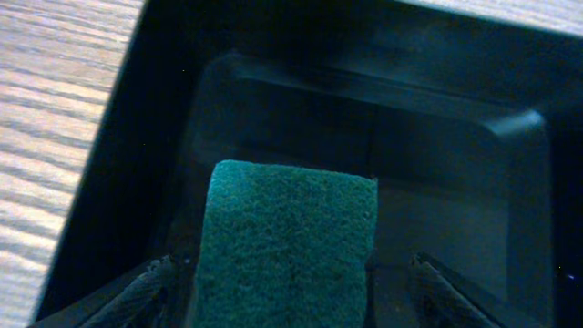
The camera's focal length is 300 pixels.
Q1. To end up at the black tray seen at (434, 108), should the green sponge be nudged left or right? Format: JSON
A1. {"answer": "right"}

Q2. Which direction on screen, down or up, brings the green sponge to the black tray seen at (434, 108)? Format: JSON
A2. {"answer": "up"}

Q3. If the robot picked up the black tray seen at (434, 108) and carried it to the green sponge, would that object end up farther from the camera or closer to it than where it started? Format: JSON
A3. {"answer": "closer"}

